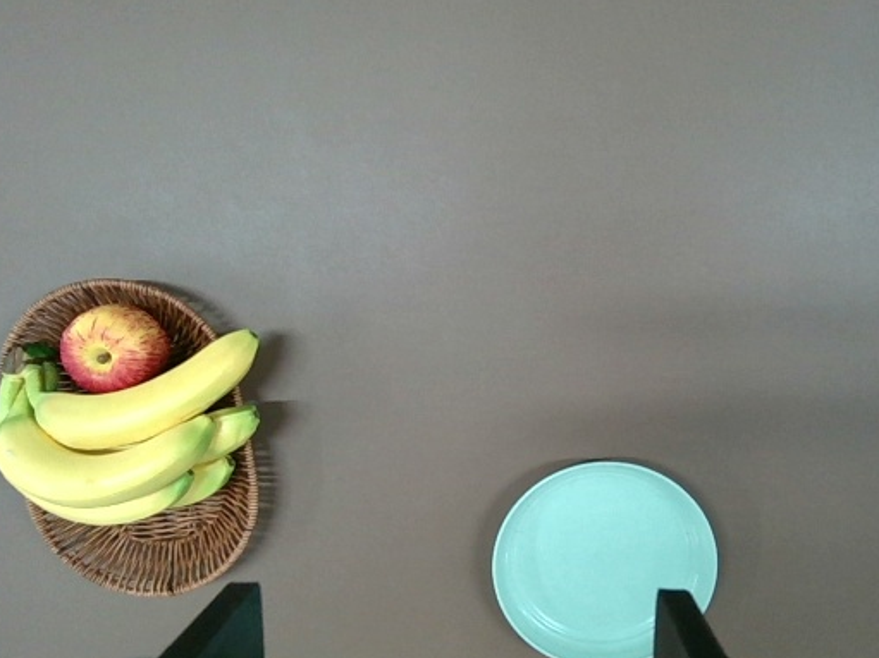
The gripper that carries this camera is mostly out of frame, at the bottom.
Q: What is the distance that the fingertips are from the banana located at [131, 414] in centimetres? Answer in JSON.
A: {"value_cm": 43.5}
